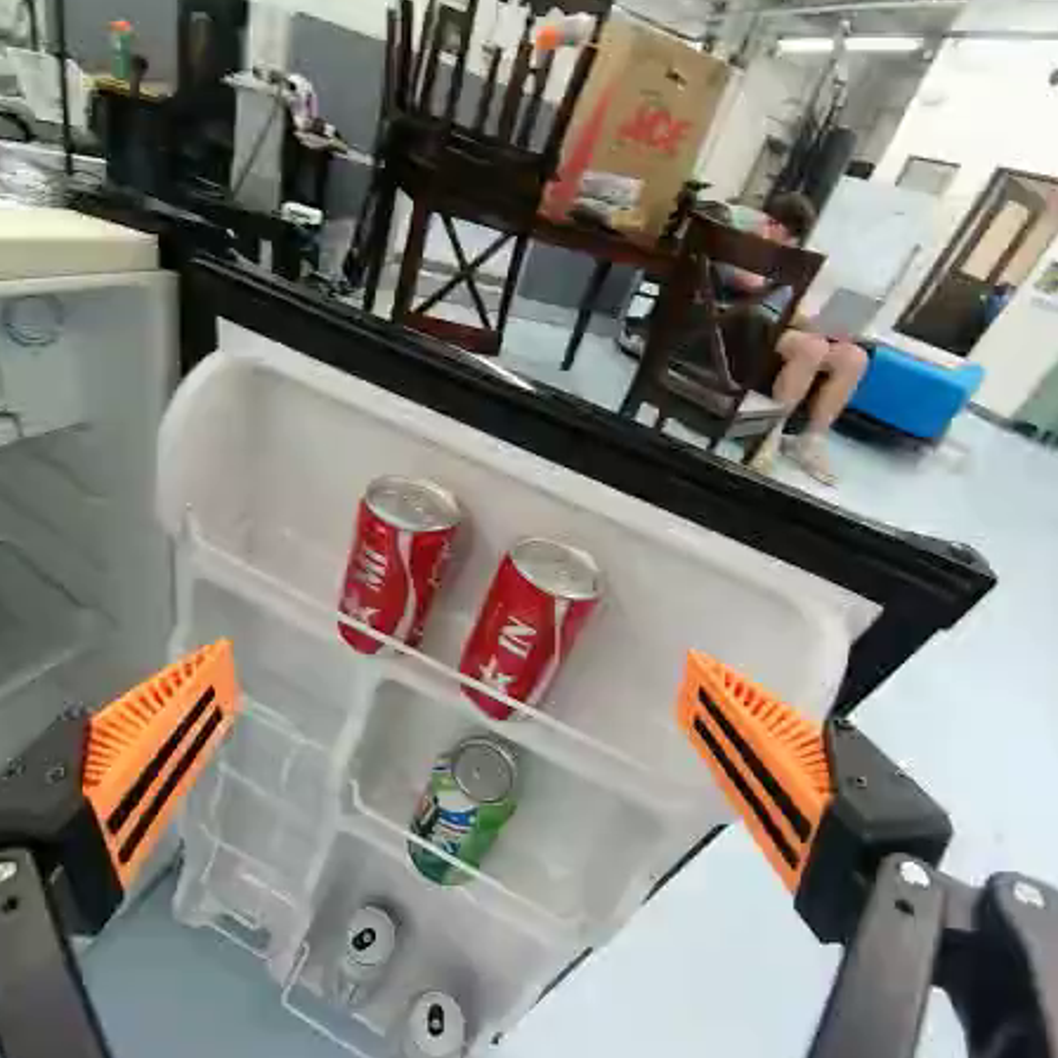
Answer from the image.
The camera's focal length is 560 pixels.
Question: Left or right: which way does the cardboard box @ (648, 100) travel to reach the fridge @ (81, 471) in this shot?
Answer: Left

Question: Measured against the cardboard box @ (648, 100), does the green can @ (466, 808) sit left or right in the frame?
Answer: Left

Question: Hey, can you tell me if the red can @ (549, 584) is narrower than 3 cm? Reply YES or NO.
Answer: NO

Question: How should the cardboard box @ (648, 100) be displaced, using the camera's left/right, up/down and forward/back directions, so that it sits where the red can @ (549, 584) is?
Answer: 62.2 cm left, 160.7 cm down and 174.1 cm back

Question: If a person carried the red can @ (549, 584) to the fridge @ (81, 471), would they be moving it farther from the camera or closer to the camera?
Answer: Farther

